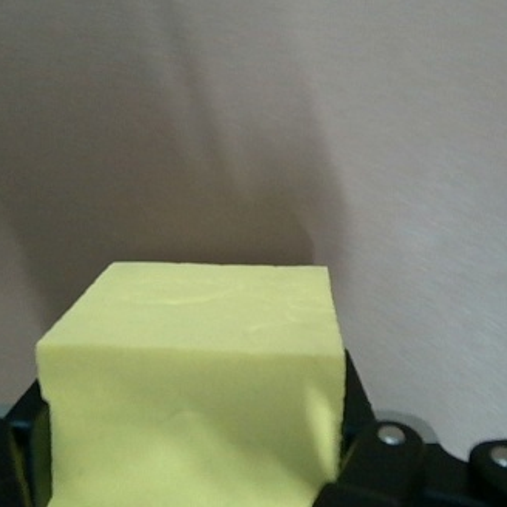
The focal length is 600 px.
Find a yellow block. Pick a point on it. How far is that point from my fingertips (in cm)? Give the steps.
Where the fingertips would meet: at (205, 393), depth ≈ 16.4 cm
Yellow block: at (192, 377), depth ≈ 11.5 cm
Ahead = object depth − fingertip depth = 11.5 − 16.4 = -4.9 cm
Right of the fingertips ≈ 0.1 cm
Down from the fingertips ≈ -2.2 cm
Distance = √(ahead² + right² + down²) = √((-4.9)² + 0.1² + (-2.2)²) = 5.4 cm
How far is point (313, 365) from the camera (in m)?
0.113
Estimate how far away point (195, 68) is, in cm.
17.5
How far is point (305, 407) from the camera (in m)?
0.114
